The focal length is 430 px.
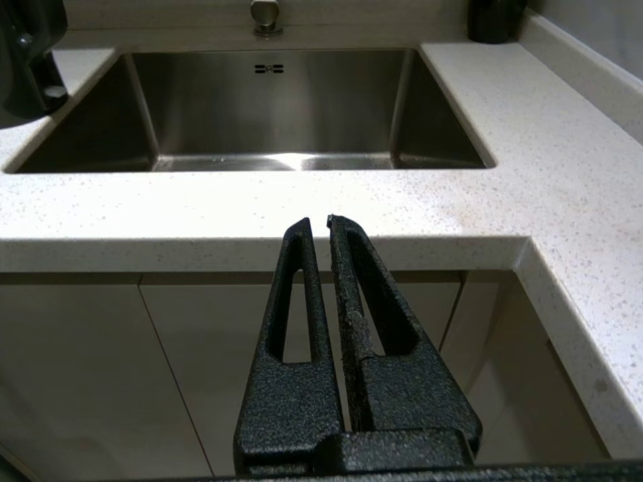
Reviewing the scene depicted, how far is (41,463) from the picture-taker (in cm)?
69.4

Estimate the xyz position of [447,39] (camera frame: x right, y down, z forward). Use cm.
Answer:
(20.9, -33.6, 73.8)

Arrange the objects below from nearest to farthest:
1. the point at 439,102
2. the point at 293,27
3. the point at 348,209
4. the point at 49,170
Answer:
the point at 348,209 → the point at 49,170 → the point at 439,102 → the point at 293,27

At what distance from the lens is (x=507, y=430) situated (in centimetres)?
44.8

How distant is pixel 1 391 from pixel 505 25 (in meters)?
0.90

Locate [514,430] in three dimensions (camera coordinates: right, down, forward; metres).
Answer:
(0.186, 0.184, 0.431)

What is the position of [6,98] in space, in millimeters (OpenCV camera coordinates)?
(-361, -163, 472)

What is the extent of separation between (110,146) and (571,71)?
2.188 ft

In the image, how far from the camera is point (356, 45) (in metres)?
0.74

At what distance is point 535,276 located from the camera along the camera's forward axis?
0.36m

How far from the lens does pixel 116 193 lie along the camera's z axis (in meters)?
0.40

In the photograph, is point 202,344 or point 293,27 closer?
point 202,344

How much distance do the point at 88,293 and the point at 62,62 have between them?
0.46 meters

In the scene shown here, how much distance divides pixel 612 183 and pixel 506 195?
0.11 meters

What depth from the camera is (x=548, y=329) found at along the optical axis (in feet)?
1.11

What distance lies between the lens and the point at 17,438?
24.76 inches

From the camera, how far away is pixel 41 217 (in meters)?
0.37

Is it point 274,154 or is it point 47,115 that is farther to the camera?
point 274,154

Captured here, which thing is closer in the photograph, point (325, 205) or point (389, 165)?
point (325, 205)

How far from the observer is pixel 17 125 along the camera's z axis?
1.615 ft

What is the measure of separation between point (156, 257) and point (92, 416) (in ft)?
1.21

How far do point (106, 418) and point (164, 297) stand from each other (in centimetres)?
29.9

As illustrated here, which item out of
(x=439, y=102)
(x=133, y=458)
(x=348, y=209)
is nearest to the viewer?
(x=348, y=209)
